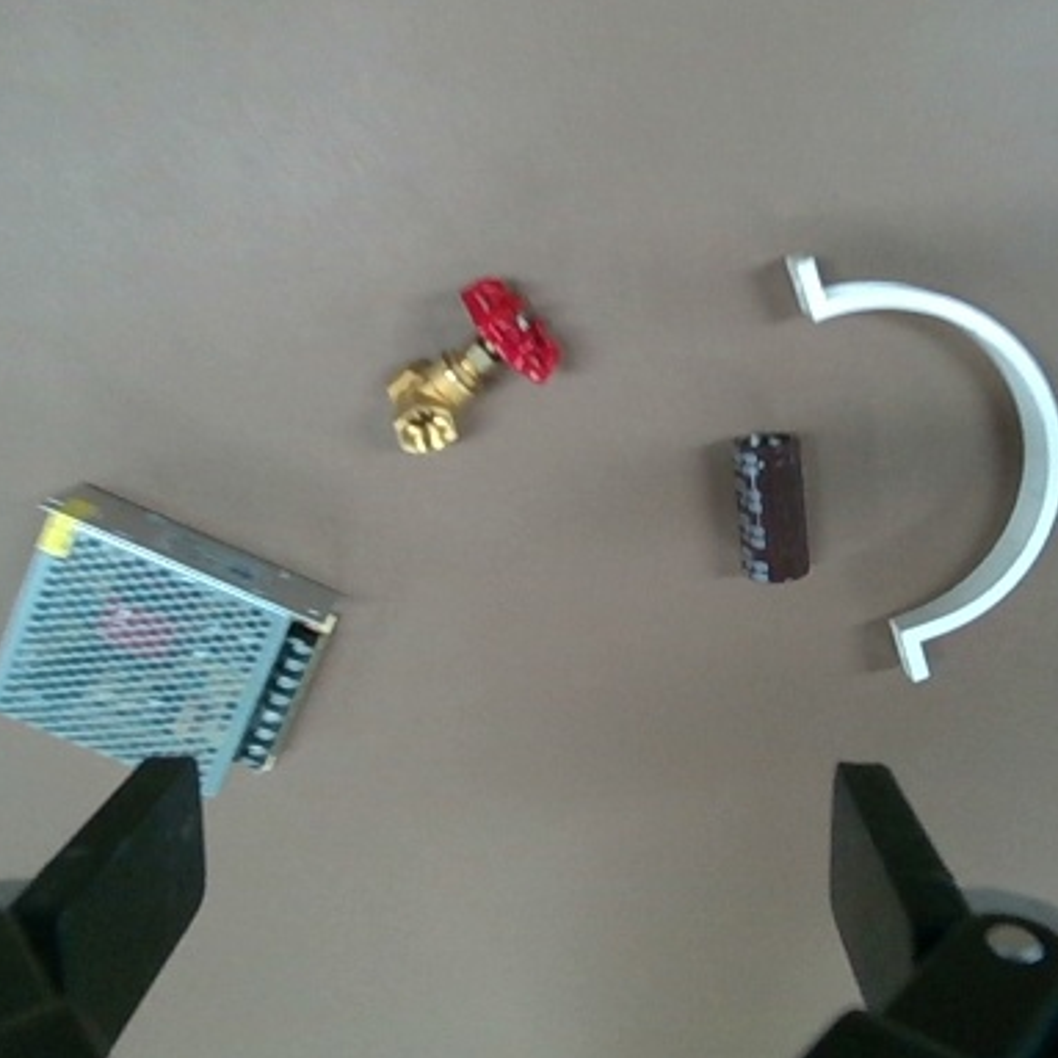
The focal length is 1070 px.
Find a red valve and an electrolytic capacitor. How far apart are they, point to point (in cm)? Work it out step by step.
Red valve: pixel (509, 327), depth ≈ 43.5 cm
Electrolytic capacitor: pixel (769, 457), depth ≈ 45.8 cm
Difference in the image plane ≈ 12.2 cm
Depth difference = 45.8 − 43.5 = 2.3 cm
Straight-line distance = √(difference in the image plane² + depth difference²) = √(12.2² + 2.3²) = 12.4 cm
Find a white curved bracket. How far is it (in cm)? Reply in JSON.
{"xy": [1020, 542], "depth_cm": 47.6}
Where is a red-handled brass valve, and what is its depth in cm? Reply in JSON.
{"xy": [429, 390], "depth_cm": 45.4}
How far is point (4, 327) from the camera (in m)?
0.471
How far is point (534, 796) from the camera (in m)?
0.520
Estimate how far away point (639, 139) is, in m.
0.459
